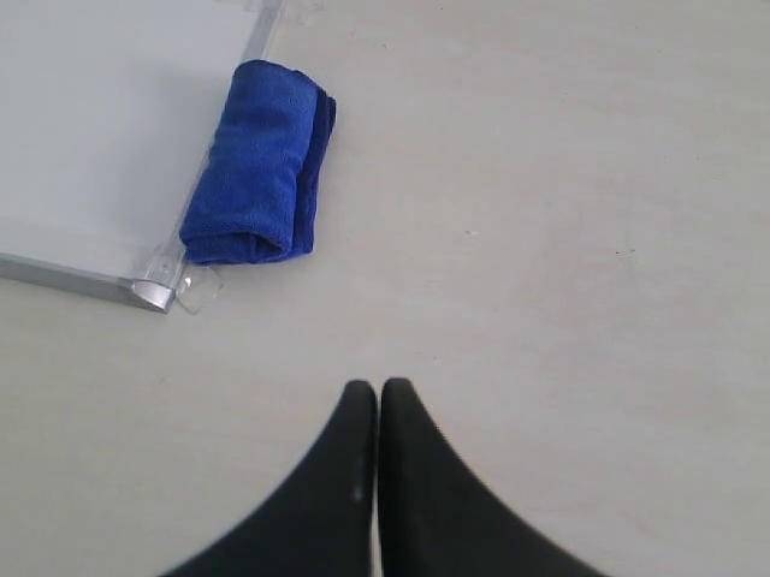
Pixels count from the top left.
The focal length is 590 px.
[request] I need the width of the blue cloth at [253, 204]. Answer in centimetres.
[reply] Approx. 7.6 cm
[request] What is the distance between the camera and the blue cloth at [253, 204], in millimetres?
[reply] Approx. 394 mm
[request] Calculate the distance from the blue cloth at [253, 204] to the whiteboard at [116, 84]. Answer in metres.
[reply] Approx. 0.184 m
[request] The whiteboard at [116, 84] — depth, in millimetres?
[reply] Approx. 477 mm
